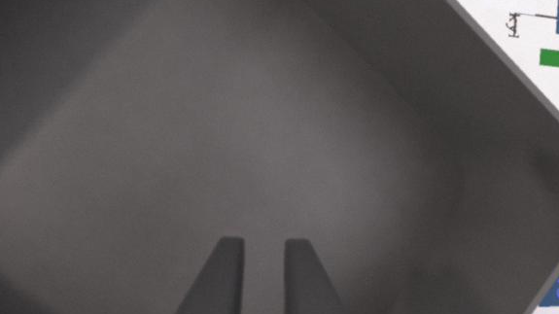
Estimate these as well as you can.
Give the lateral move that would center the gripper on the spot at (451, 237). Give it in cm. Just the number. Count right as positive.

9.7

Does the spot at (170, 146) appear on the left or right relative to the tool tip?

left

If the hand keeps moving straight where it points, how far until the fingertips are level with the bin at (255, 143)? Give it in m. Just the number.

0.118

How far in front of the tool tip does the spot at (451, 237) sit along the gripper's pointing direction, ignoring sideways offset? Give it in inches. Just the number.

4.1

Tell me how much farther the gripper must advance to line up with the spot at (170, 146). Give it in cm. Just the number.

10.9

